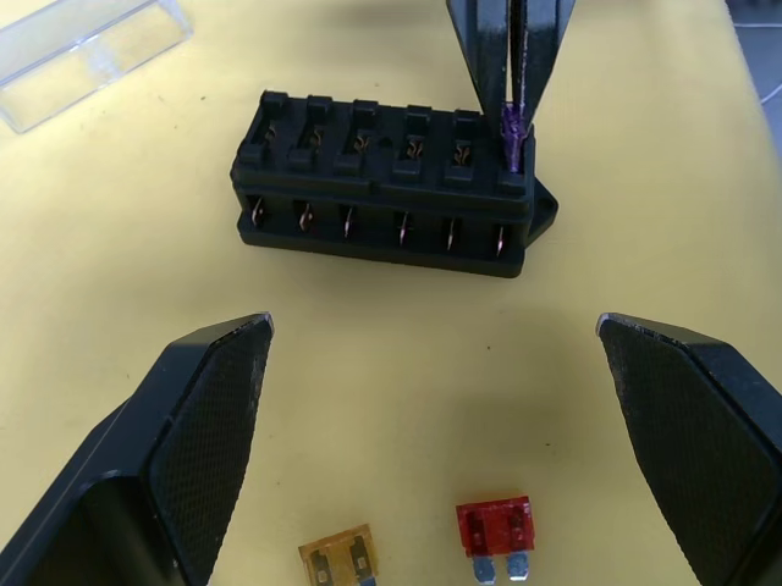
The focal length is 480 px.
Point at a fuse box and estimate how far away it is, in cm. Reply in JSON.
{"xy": [389, 183], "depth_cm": 13.5}
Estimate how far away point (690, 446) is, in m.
0.072
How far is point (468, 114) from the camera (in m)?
0.141
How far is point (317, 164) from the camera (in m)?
0.141
